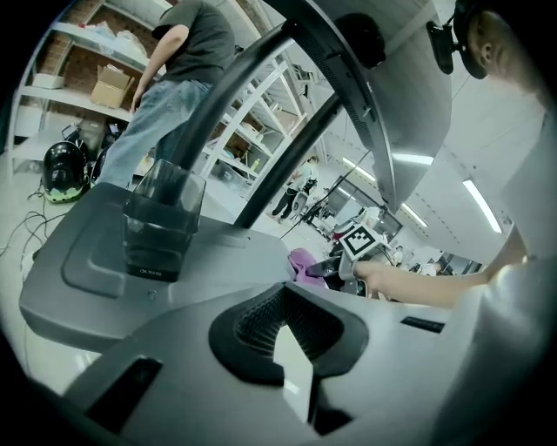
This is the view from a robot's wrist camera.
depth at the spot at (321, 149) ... 4.3 m
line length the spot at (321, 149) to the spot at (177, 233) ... 5.2 m
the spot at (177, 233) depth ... 0.1 m
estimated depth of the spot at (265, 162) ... 2.2 m
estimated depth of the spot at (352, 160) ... 3.9 m
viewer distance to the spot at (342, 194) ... 4.9 m
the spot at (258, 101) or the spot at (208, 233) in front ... The spot at (208, 233)
